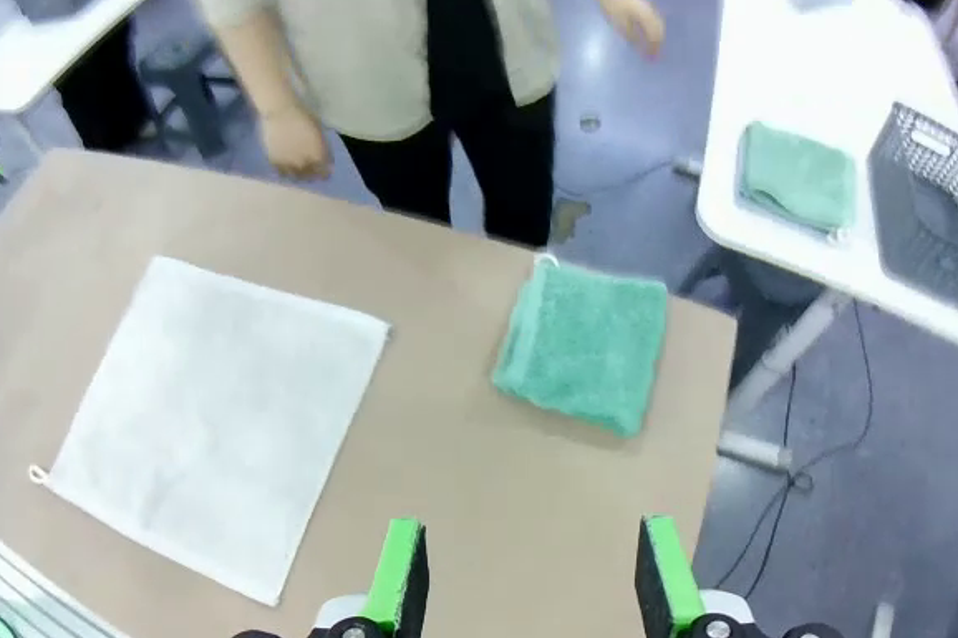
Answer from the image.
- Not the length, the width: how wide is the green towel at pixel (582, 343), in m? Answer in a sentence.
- Measured across, the green towel at pixel (582, 343) comes to 0.171 m.
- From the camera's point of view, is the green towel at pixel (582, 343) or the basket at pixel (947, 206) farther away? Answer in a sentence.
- As for the basket at pixel (947, 206) and the green towel at pixel (582, 343), the farther away is the basket.
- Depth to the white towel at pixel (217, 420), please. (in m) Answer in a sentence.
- Along the camera's viewing axis, the white towel at pixel (217, 420) is 0.622 m out.
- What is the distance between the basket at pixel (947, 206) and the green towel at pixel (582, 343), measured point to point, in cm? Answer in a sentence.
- The distance of the basket at pixel (947, 206) from the green towel at pixel (582, 343) is about 76.9 cm.
